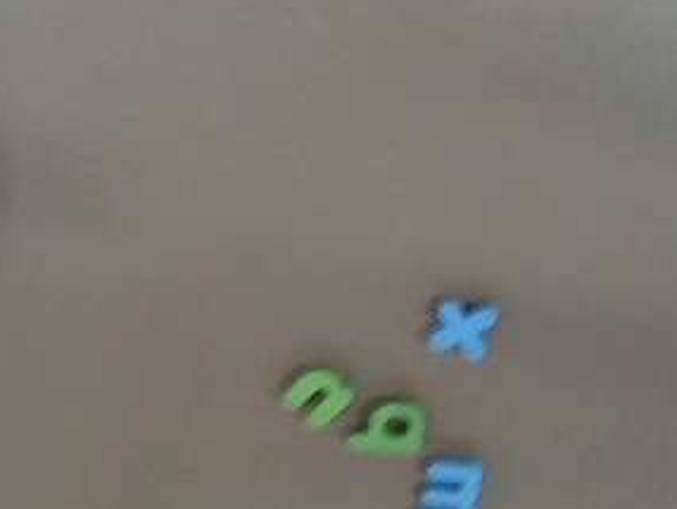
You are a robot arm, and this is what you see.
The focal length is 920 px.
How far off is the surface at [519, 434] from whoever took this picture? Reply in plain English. It's about 41.4 centimetres away.
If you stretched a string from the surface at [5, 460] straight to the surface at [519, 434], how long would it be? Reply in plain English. About 23.2 centimetres.
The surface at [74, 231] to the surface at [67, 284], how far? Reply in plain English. Around 2.4 centimetres.
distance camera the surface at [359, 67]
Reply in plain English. That's 36.1 centimetres.
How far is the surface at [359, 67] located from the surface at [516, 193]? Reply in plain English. roughly 8.2 centimetres
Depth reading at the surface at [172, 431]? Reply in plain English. Around 41.1 centimetres.
